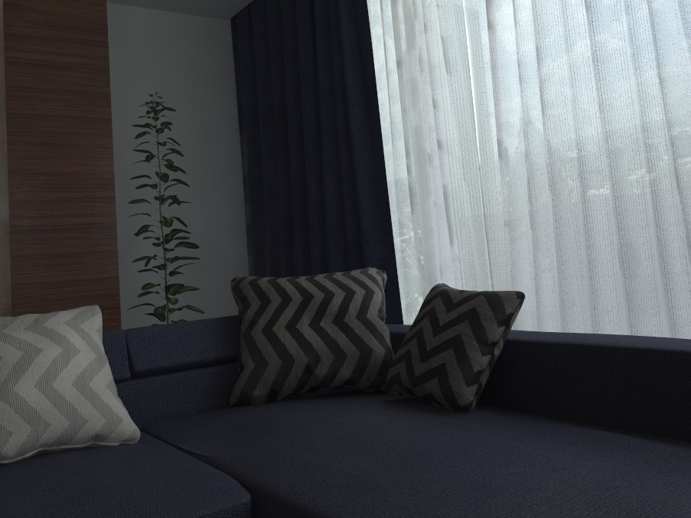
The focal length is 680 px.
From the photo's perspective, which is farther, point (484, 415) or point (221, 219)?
point (221, 219)

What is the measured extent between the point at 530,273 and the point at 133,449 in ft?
5.48

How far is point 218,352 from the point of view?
2.43m

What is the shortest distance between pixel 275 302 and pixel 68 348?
2.34 ft

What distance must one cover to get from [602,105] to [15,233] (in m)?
2.47

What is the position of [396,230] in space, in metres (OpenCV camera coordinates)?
(0.26, -0.15, 3.49)

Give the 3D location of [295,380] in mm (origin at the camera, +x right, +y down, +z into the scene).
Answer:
(-166, 403, 2313)

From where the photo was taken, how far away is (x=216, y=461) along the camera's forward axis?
68.8 inches

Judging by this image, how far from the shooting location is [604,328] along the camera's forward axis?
8.18 ft

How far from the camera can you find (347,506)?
52.6 inches

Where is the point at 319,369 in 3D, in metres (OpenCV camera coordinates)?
(-0.09, 0.37, 2.31)

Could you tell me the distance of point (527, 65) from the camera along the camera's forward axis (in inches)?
106

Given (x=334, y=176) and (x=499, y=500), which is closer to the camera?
(x=499, y=500)

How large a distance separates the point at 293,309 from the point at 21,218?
140 cm

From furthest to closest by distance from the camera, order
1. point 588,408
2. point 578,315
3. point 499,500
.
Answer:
point 578,315 → point 588,408 → point 499,500

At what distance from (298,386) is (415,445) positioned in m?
0.80

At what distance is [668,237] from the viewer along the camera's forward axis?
2.25 meters

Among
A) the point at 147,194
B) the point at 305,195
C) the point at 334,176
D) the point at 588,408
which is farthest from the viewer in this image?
the point at 147,194

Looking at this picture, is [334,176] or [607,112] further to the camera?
[334,176]

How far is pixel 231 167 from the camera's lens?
4.68m

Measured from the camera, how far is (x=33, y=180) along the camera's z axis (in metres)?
3.01

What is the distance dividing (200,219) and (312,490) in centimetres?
331

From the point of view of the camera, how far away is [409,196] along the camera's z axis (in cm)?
329
